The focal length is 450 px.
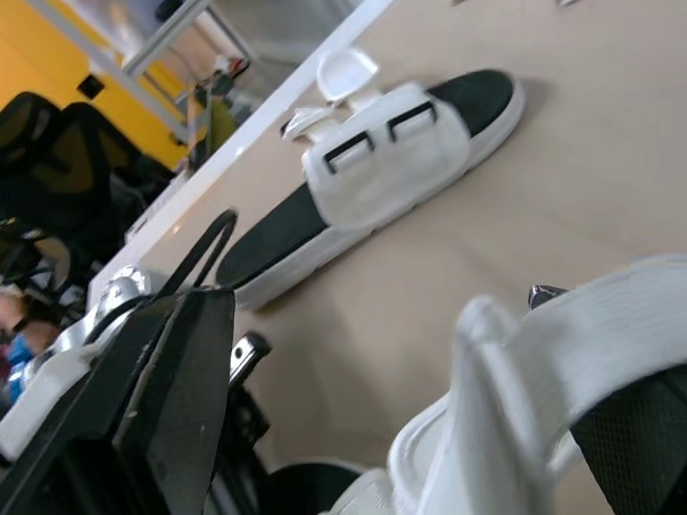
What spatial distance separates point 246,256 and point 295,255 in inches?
2.17

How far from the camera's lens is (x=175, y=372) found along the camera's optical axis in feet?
0.213

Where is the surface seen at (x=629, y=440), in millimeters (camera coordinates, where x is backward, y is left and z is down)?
(-64, -41, 27)

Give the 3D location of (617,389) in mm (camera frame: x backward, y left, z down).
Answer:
(-62, -38, 19)

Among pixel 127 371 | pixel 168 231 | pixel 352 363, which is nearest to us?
pixel 127 371

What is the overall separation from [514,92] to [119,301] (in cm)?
27.4

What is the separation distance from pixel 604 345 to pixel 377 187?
22.9 cm

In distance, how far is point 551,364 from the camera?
6.4cm

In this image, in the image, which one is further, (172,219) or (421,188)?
(172,219)

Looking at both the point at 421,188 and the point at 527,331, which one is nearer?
the point at 527,331

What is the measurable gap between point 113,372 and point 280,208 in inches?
11.69

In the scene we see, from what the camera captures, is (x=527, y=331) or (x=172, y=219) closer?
(x=527, y=331)

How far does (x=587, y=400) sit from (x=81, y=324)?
311 millimetres

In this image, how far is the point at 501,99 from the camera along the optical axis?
273mm

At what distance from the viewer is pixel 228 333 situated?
0.094m

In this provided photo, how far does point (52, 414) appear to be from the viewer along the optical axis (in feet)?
0.197

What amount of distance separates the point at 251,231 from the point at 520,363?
12.45 inches

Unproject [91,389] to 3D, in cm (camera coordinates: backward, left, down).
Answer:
(-6.1, 3.5, 1.8)

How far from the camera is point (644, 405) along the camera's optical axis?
61 millimetres

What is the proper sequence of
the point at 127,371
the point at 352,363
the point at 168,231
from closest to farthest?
the point at 127,371
the point at 352,363
the point at 168,231

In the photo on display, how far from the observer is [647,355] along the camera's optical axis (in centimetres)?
6.1

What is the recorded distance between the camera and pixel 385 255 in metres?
0.288

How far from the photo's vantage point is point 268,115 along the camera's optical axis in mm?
658
